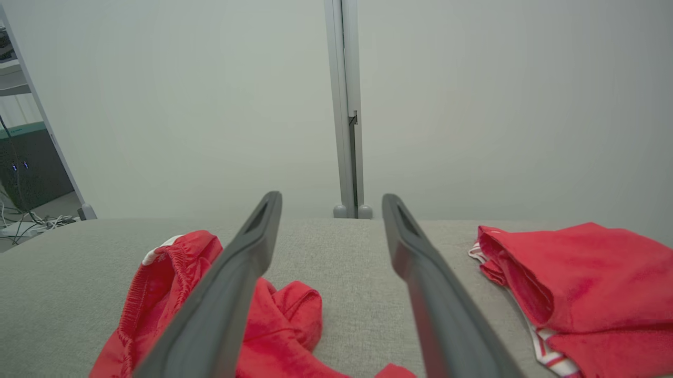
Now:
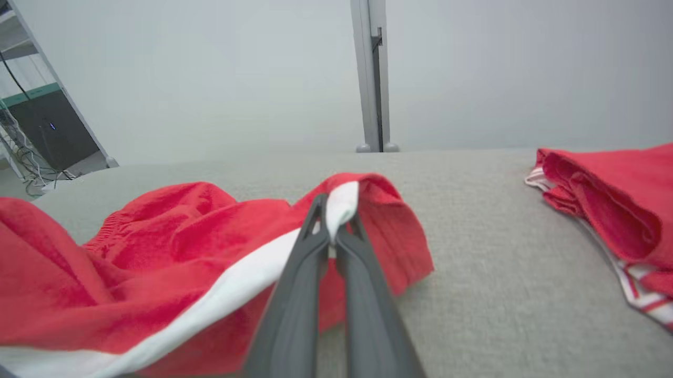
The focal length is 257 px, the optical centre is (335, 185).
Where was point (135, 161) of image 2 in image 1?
[113, 210]
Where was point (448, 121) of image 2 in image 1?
[414, 188]
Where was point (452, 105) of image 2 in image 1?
[417, 175]
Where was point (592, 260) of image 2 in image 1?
[513, 324]
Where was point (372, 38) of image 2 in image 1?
[349, 117]
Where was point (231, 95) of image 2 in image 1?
[220, 154]
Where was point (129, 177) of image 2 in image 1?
[114, 232]
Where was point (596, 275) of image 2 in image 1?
[515, 337]
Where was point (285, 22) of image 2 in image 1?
[275, 99]
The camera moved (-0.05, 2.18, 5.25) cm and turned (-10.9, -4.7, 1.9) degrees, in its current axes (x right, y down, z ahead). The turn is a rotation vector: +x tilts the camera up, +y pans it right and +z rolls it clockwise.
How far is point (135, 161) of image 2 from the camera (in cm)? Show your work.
In image 1: (113, 210)
Lens distortion: too large to triangulate
Estimated depth ≈ 91.8 cm
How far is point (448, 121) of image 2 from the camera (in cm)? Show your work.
In image 1: (414, 188)
Lens distortion: small
Corrected for the turn = (414, 188) rotated by (10.9, 4.7, -1.9) degrees = (439, 135)
Parallax in y = 135 − 121 = 14 px
Pixels from centre = 135 − 185 = -50 px
Depth = (focal length × move down − pixels from centre × move ahead) ÷ parallax = (257 × 2.18 − (-50) × 5.25) ÷ 14 = (560.26 − (-262.5)) ÷ 14 = 822.76 ÷ 14 = 58.8 cm
